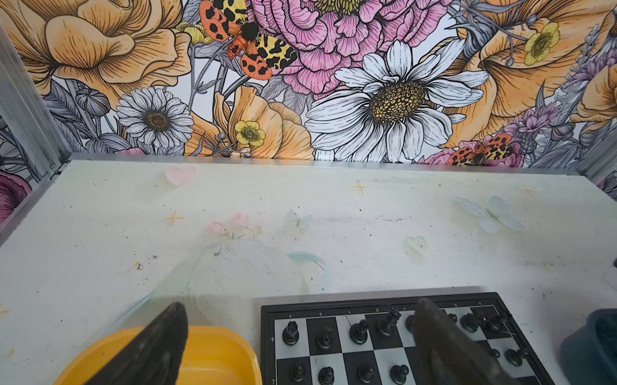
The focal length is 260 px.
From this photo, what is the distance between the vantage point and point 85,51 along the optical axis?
375 millimetres

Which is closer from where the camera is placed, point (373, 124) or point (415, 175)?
point (373, 124)

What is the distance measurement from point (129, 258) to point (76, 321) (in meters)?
0.079

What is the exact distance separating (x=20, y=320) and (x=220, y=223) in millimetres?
231

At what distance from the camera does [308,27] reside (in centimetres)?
38.7

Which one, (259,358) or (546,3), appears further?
(546,3)

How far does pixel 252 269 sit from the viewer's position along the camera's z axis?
1.198ft

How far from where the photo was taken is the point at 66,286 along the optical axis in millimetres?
317

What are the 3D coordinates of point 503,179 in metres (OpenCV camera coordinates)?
(0.437, -0.030, 0.591)

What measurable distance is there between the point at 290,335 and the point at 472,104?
51.8cm

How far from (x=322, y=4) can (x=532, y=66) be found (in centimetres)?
41.4

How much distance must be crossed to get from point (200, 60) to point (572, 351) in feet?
2.006

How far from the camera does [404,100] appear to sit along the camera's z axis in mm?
493

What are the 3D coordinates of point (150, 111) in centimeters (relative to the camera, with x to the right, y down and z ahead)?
(-28.8, -13.8, 45.3)

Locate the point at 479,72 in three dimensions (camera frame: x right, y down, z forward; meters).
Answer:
(0.315, -0.209, 0.471)

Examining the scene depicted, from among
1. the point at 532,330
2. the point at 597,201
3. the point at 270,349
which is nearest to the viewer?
the point at 270,349

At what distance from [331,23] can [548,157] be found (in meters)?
0.643

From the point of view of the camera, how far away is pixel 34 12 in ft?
1.092

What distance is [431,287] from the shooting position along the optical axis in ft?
1.274

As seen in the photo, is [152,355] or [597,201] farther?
[597,201]

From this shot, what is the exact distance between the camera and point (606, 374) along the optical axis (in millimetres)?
282

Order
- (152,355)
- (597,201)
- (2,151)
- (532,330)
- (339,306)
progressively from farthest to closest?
(597,201)
(2,151)
(532,330)
(339,306)
(152,355)

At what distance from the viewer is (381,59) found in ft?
1.424
